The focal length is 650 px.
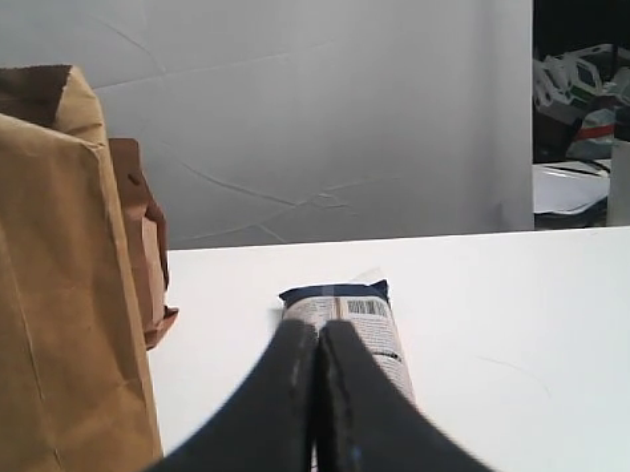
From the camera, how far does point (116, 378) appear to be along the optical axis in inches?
10.26

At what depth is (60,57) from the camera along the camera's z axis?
853 mm

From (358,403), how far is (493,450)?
364mm

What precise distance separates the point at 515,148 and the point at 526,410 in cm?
56.9

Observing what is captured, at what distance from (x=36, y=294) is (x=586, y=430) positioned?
1.149 feet

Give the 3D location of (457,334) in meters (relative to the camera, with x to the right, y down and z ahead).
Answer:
(0.116, 0.080, 0.539)

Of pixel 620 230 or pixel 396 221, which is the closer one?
pixel 620 230

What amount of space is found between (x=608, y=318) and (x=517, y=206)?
454 millimetres

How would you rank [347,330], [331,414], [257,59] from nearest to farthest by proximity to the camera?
[331,414] → [347,330] → [257,59]

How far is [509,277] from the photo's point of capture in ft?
2.046

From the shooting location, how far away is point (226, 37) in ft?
2.779

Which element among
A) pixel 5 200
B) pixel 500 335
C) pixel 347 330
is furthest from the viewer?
pixel 500 335

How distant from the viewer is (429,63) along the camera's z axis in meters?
0.880

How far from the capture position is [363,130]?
3.016 feet

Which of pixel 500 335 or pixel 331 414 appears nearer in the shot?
pixel 331 414

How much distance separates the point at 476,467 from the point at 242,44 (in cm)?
83.6

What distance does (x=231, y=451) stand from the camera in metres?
0.073

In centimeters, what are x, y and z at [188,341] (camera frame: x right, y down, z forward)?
(-10.8, 8.9, 55.9)

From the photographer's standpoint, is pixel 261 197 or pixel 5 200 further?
pixel 261 197

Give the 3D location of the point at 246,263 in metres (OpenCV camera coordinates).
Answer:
(-0.072, 0.029, 0.690)

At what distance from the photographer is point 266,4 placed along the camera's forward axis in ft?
2.722

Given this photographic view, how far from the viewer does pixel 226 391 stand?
0.490 meters

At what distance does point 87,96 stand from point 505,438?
12.71 inches
